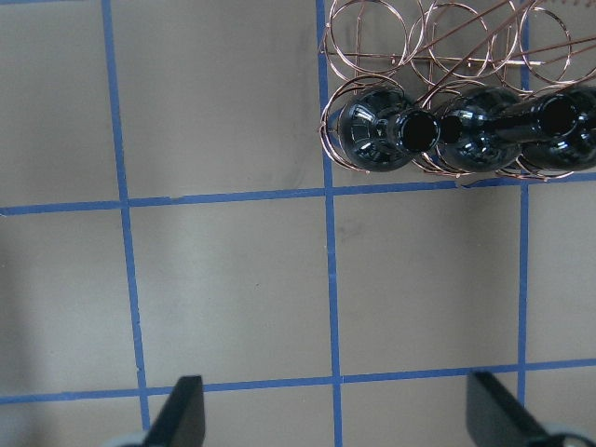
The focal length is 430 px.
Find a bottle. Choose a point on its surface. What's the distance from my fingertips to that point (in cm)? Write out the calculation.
Where the fingertips would meet: at (331, 379), depth ~ 16.0 cm
Bottle: at (384, 132), depth ~ 30.6 cm
Ahead = object depth - fingertip depth = 30.6 - 16.0 = 14.6 cm
Right of the fingertips ~ 4.8 cm
Down from the fingertips ~ -12.2 cm
Distance = sqrt(ahead**2 + right**2 + down**2) = sqrt(14.6**2 + 4.8**2 + (-12.2)**2) = 19.6 cm
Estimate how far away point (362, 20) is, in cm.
49.6
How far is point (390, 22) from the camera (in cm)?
49.6
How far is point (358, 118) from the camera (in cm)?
34.3
